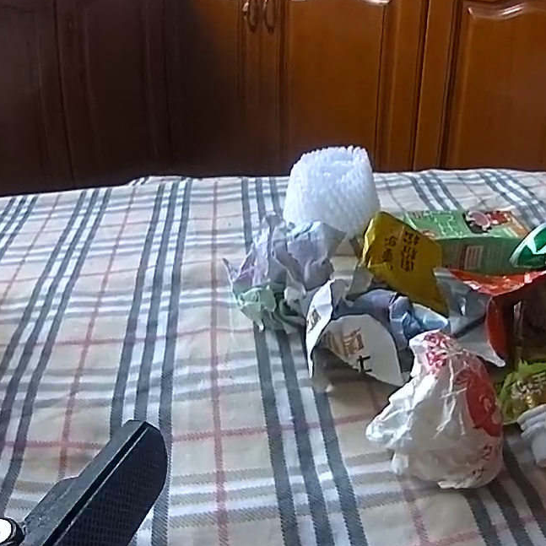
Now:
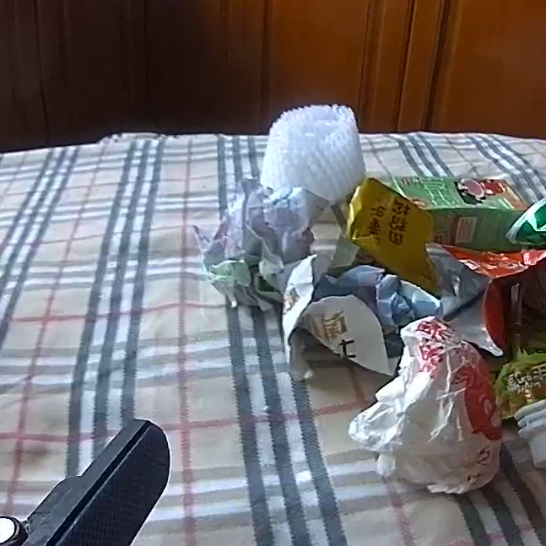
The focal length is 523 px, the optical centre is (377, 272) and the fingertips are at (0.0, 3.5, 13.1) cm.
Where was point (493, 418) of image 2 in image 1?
[493, 416]
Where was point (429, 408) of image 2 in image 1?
[435, 406]
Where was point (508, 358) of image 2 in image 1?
[511, 368]
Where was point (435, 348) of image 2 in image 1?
[439, 354]
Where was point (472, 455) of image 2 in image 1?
[475, 450]
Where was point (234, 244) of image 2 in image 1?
[260, 273]
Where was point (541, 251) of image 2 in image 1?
[539, 272]
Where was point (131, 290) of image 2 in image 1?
[165, 317]
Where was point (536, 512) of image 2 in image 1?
[538, 505]
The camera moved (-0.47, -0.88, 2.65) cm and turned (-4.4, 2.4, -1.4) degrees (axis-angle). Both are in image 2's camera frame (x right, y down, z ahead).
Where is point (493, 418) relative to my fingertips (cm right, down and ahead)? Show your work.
Match in image 1: (493, 416)
Lens distortion: small
Without the rotation = (493, 416) rotated by (4.4, -2.4, 1.4) degrees = (465, 375)
Parallax in y = 375 − 418 = -43 px
Pixels from centre = 375 − 272 = 103 px
Depth = (focal length × move down − pixels from centre × move ahead) ÷ parallax = (523 × (-0.88) − 103 × 2.65) ÷ (-43) = (-460.24 − 272.95) ÷ (-43) = -733.19 ÷ (-43) = 17.1 cm
Right of the camera ≈ 3.9 cm
Down from the camera ≈ 5.0 cm
From the fingertips = (right, down, depth) − fingertips = (3.9, 5.0, 17.1) − (0.0, 3.5, 13.1) = (3.9, 1.5, 4.0) cm
Is that point where the fingertips would close? no
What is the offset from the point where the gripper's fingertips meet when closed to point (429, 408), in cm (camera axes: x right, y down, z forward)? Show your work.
Match in image 1: (435, 406)
Lens distortion: small
Without the rotation = (435, 406) rotated by (4.4, -2.4, 1.4) degrees = (409, 365)
Parallax in y = 365 − 408 = -43 px
Pixels from centre = 365 − 272 = 93 px
Depth = (focal length × move down − pixels from centre × move ahead) ÷ parallax = (523 × (-0.88) − 93 × 2.65) ÷ (-43) = (-460.24 − 246.45) ÷ (-43) = -706.69 ÷ (-43) = 16.4 cm
Right of the camera ≈ 1.7 cm
Down from the camera ≈ 4.4 cm
From the fingertips = (right, down, depth) − fingertips = (1.7, 4.4, 16.4) − (0.0, 3.5, 13.1) = (1.7, 0.9, 3.3) cm
Is that point where the fingertips would close? no
